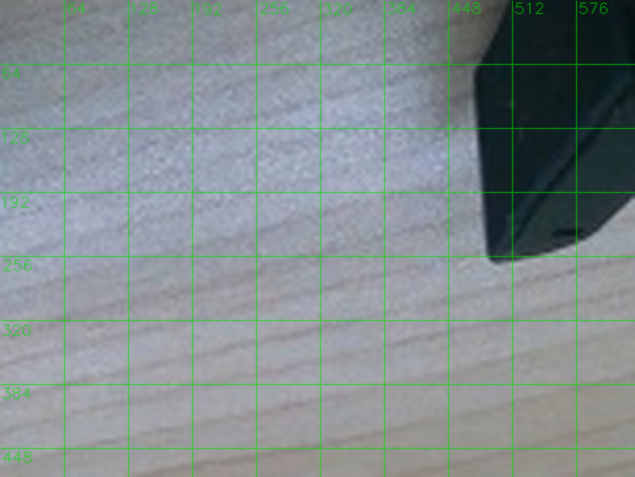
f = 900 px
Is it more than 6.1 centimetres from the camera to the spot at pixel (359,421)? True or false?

true

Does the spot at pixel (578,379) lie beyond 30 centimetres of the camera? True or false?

false

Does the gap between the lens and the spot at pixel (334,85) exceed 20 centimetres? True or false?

false

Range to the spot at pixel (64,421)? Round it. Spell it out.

thirteen centimetres

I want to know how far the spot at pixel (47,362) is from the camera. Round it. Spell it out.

thirteen centimetres

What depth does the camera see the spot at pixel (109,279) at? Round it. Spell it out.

twelve centimetres

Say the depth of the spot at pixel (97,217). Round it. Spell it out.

twelve centimetres

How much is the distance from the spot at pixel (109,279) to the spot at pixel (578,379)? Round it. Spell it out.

seven centimetres

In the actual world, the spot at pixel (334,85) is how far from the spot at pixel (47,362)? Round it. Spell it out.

six centimetres

